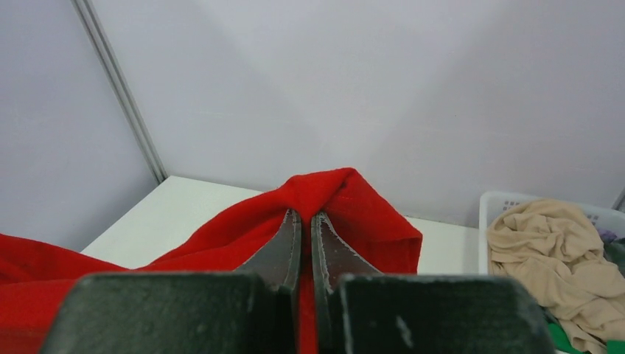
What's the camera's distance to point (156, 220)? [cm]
~86.3 cm
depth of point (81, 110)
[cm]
~80.8 cm
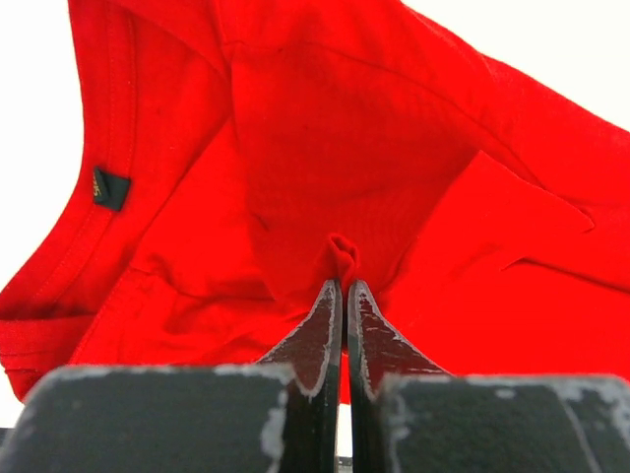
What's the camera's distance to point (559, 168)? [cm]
~25.2 cm
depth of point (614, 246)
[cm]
~27.8 cm
